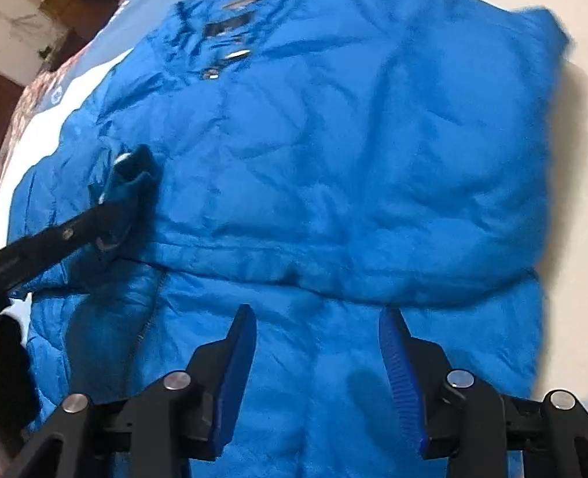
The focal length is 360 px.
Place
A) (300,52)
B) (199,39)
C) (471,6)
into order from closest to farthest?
1. (471,6)
2. (300,52)
3. (199,39)

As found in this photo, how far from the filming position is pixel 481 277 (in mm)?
144

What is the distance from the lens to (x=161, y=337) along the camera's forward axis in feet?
0.709

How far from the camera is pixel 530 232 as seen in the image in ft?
0.448

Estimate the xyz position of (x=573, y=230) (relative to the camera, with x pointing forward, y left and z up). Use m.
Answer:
(0.144, -0.145, 0.003)

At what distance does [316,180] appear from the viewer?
0.196m

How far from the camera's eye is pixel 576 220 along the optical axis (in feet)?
0.471

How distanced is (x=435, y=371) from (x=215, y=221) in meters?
0.165

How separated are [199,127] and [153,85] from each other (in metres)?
0.125

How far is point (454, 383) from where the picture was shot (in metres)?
0.073

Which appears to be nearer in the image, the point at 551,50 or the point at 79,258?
the point at 551,50

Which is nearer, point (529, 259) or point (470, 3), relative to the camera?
point (529, 259)

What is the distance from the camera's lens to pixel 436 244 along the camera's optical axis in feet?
0.508

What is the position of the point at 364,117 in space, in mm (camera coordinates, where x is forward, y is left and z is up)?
(187, -39, 68)

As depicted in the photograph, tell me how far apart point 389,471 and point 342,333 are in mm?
74

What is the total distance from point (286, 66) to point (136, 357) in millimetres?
228

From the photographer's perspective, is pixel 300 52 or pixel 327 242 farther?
pixel 300 52

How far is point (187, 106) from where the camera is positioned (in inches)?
10.17

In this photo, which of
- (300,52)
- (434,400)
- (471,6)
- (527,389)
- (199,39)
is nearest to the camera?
(434,400)

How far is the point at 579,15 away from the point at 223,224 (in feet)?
0.977

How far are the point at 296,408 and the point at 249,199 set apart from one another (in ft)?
0.394

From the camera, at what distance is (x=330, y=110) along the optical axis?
0.200 metres

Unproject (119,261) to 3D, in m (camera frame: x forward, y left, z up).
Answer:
(0.257, 0.138, -0.019)
